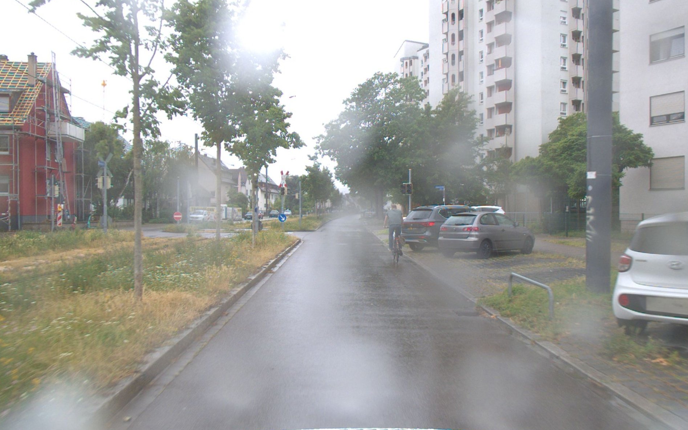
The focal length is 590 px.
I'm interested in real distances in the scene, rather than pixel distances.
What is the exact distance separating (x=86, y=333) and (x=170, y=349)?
846 millimetres

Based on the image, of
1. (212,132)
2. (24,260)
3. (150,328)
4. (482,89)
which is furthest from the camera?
(482,89)

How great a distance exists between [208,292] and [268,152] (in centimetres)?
1178

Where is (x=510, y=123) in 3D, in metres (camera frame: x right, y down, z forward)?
(20.54, -10.71, 72.41)

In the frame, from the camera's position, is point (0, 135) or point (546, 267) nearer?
point (546, 267)

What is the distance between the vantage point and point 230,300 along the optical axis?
9.23 meters

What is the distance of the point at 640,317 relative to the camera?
7168 mm

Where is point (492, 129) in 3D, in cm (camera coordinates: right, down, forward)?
(1928, -1066, 7617)

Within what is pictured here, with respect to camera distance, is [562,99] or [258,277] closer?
[258,277]

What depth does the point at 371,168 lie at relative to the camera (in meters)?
61.9

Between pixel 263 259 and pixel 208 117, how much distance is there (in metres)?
3.89

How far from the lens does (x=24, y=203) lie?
40.9m

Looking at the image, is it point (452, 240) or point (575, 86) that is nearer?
point (452, 240)

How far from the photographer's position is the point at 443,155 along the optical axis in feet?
185

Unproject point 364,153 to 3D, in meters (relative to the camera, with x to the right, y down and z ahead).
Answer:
(2.07, -5.77, 58.15)

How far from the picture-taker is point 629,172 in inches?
1116

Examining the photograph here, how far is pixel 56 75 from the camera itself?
153 ft

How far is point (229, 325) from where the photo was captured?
7751 millimetres

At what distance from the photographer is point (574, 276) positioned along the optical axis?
12.7m

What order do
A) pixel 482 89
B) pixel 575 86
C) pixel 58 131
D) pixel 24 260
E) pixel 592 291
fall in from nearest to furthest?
pixel 592 291 → pixel 24 260 → pixel 58 131 → pixel 575 86 → pixel 482 89

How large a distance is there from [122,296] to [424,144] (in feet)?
167

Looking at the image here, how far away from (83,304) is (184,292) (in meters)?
1.40

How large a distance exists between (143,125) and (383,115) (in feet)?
167
